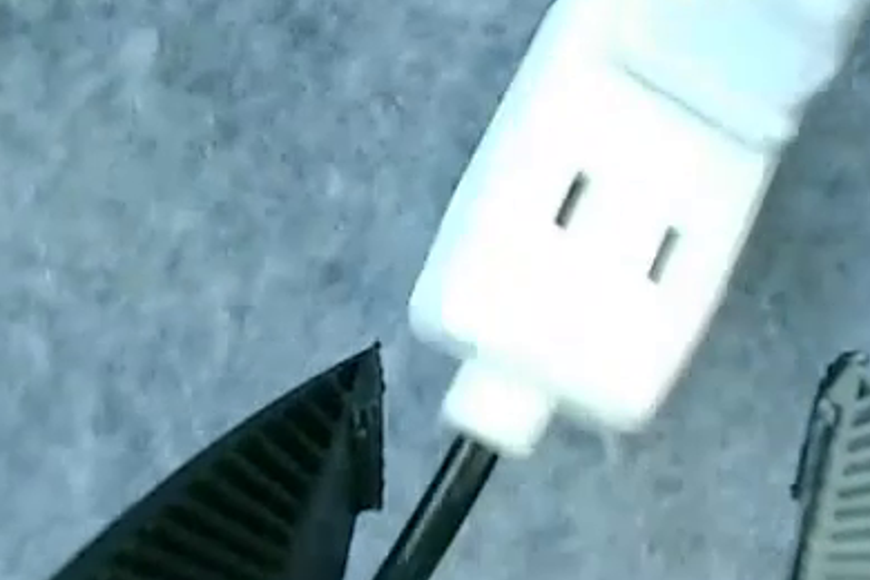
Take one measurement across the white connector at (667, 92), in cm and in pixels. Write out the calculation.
Actual span ≈ 3.1 cm
Opposite edges: (547, 11), (775, 165)
Apparent span = √((775 - 547)² + (165 - 11)²) = 275 px
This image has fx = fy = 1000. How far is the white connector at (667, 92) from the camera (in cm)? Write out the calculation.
Depth = focal length × actual span / apparent span = 1000 × 3.1 / 275 = 11.3 cm
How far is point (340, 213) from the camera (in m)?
0.139
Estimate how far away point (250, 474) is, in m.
0.103
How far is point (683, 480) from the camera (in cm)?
16.3
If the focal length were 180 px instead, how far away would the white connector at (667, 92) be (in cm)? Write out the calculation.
Depth = focal length × actual span / apparent span = 180 × 3.1 / 275 = 2.0 cm
